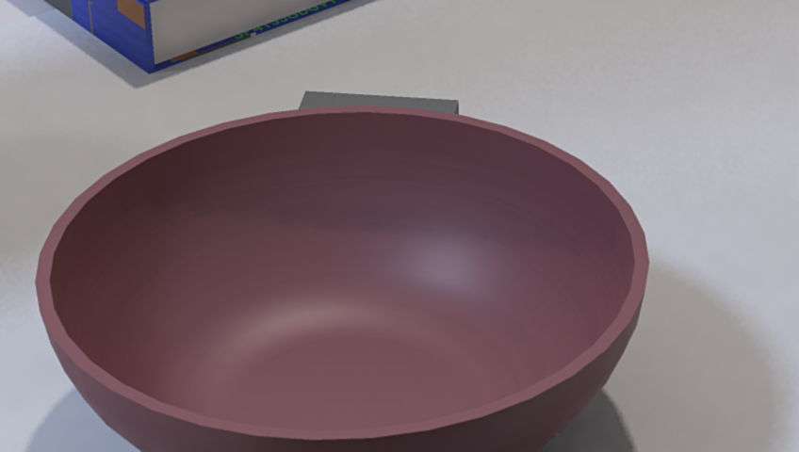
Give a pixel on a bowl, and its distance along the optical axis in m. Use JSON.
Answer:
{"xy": [344, 286], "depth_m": 0.655}

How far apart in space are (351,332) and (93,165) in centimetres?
10.6

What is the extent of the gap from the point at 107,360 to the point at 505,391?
0.086m

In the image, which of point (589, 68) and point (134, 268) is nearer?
point (134, 268)

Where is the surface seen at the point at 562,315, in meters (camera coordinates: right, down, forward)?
(0.035, 0.020, 0.629)

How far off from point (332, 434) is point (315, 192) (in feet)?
0.390

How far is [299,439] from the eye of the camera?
550 millimetres

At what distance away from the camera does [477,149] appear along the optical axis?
2.135 feet

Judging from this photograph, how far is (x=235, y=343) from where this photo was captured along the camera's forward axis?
643mm

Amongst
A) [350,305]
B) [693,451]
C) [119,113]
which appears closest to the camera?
[693,451]

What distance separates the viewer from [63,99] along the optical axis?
748 mm

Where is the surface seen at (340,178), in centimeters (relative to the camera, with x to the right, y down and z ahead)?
(-1.3, -1.1, 66.0)

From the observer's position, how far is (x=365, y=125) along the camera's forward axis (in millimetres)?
657

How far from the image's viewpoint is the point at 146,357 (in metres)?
0.627

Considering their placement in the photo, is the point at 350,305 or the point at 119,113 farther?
the point at 119,113

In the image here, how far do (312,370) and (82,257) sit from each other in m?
0.056

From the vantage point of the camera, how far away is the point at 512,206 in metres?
0.648

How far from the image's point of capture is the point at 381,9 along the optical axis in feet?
2.576
